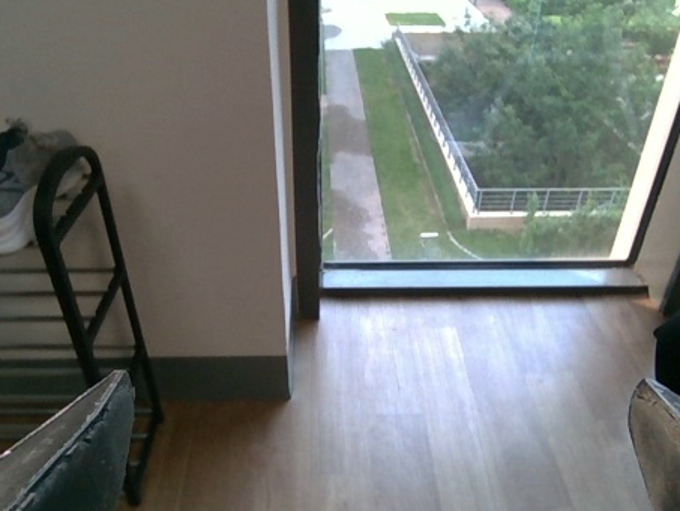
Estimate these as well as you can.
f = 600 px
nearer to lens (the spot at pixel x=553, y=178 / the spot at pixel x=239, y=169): spot at pixel x=239, y=169
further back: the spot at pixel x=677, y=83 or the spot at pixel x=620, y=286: spot at pixel x=620, y=286
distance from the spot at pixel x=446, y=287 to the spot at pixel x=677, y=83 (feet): 2.1
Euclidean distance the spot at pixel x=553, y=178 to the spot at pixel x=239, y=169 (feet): 2.6
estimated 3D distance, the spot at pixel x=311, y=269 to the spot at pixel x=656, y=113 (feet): 2.6
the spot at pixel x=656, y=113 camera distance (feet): 4.2
